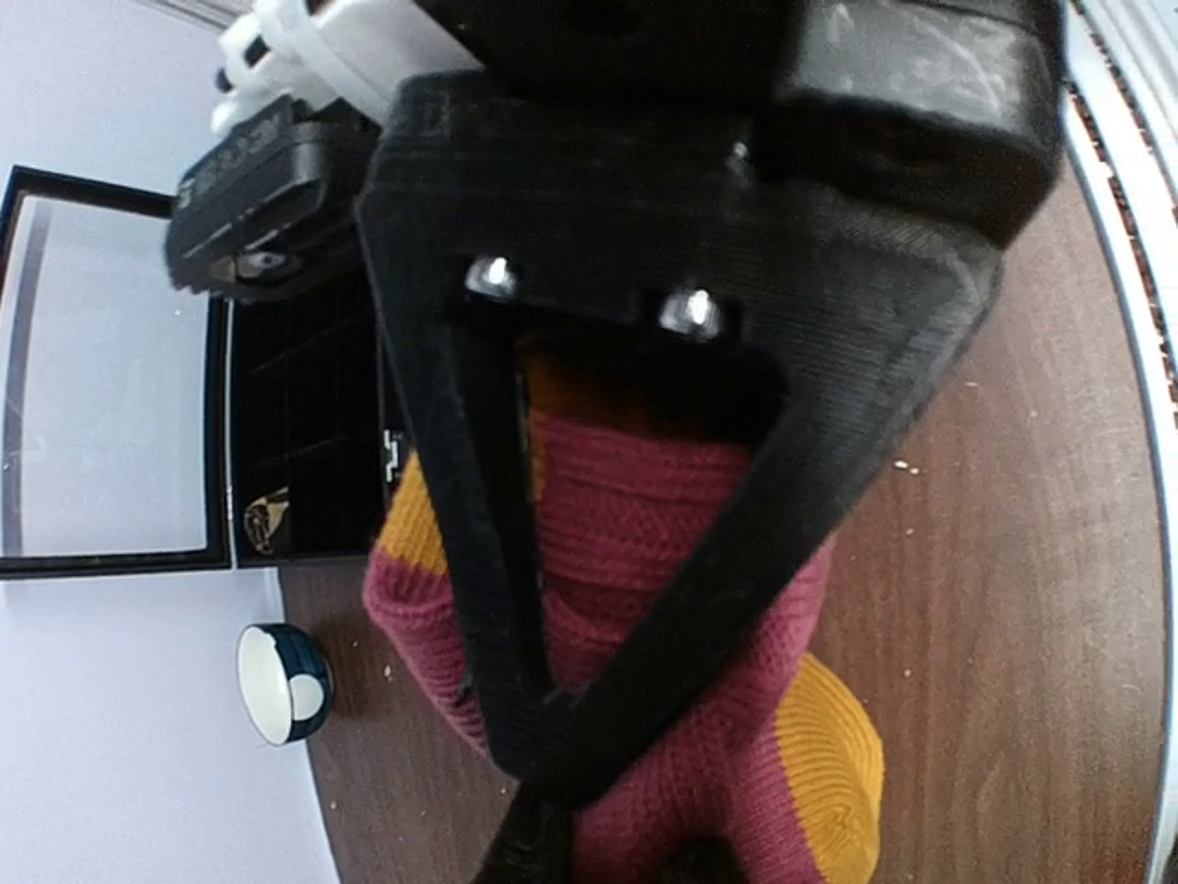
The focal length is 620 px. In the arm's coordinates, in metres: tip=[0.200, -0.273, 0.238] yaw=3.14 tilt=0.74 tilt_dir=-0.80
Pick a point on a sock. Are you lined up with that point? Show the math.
Sock: at (770, 765)
Where the gripper would land if lowered vertically: (859, 600)
Offset right in the image ≈ 0.031 m, after correcting for the viewing angle (in raw pixels, the point is left of the landing spot)
Offset up in the image ≈ 0.014 m, after correcting for the viewing angle (in raw pixels, the point is below the landing spot)
Image right, in the arm's axes = (cos(yaw), sin(yaw)) = (cos(3.14), sin(3.14)) = (-1.000, 0.002)
Image up, in the arm's axes = (-sin(yaw), cos(yaw)) = (-0.002, -1.000)
Move = offset right × image right + offset up × image up = 0.031 × (-1.000, 0.002) + 0.014 × (-0.002, -1.000) = (-0.031, -0.014) m
New position = tip + move = (0.200, -0.273) + (-0.031, -0.014) = (0.169, -0.287) m
Length of the move = √((-0.031)² + (-0.014)²) = 0.034 m
Lined up (within 0.02 m)? 0.034 ≥ 0.02, so no
